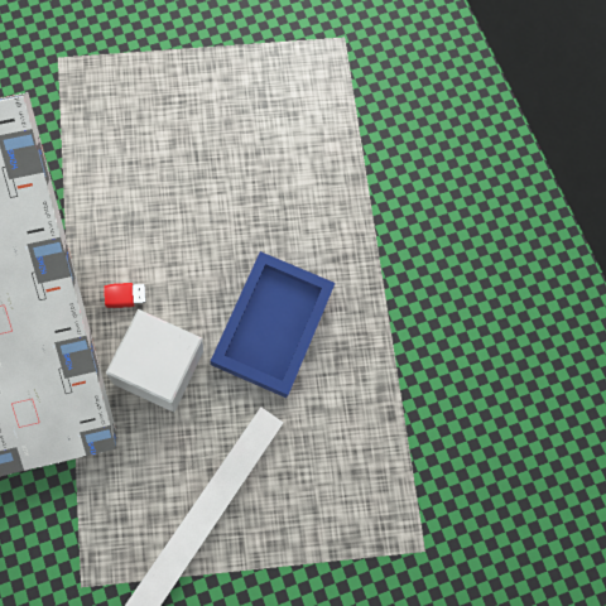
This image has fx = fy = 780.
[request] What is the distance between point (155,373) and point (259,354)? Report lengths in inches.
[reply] 3
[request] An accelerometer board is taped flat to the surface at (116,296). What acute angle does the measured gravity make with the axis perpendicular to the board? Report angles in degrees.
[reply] 1
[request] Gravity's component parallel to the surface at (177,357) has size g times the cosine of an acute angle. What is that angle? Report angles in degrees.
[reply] 90
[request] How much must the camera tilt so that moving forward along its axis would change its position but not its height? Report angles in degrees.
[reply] 73
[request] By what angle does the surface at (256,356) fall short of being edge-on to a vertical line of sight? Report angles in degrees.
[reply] 90
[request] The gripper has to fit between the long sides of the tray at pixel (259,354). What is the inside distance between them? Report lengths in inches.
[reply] 2
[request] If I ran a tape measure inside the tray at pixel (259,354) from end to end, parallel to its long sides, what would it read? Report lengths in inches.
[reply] 3
